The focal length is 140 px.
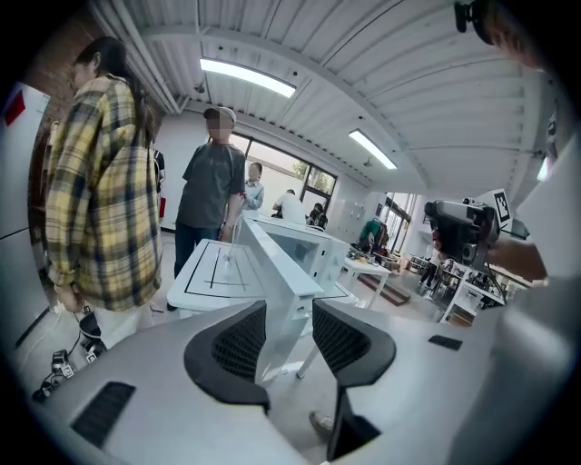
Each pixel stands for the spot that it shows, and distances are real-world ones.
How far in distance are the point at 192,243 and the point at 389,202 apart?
647.3 centimetres

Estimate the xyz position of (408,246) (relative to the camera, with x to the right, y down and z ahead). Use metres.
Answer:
(5.667, 0.653, 5.467)

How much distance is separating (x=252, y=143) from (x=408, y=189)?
434.8cm

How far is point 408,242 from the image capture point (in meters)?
5.434

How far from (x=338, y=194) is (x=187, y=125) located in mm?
4334

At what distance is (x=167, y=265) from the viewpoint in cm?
164.8

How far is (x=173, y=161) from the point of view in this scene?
2.252 meters

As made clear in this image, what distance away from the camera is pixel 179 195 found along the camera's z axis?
2509mm

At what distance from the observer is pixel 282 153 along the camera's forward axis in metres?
3.371

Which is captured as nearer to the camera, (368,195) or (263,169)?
(263,169)

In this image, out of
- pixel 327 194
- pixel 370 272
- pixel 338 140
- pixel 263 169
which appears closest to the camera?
pixel 370 272

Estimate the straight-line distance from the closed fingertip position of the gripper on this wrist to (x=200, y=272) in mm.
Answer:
549

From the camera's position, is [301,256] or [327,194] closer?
[301,256]

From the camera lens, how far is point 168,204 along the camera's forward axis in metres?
2.438

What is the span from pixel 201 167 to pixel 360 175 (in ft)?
14.733

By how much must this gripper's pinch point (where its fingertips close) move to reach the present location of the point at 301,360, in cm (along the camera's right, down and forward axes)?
(9.5, 120.0, 95.2)

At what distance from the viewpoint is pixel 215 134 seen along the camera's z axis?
2.499ft

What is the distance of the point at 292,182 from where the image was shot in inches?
145.64

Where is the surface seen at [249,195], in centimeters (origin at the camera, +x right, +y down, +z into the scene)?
(-55.1, -49.1, 171.4)

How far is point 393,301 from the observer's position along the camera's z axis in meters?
2.407

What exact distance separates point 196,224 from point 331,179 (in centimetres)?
408.0

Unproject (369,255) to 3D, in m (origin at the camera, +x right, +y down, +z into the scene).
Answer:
(1.159, 0.333, 1.848)

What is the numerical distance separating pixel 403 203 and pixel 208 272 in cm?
747.1

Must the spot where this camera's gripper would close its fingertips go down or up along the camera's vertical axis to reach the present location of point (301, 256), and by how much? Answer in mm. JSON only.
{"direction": "down", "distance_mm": 64}

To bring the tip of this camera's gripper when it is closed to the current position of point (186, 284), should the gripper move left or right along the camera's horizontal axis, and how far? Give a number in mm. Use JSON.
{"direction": "left", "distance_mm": 375}

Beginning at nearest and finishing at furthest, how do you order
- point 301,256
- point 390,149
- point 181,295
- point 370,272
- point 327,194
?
point 181,295
point 301,256
point 370,272
point 390,149
point 327,194

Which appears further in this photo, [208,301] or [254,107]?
[254,107]
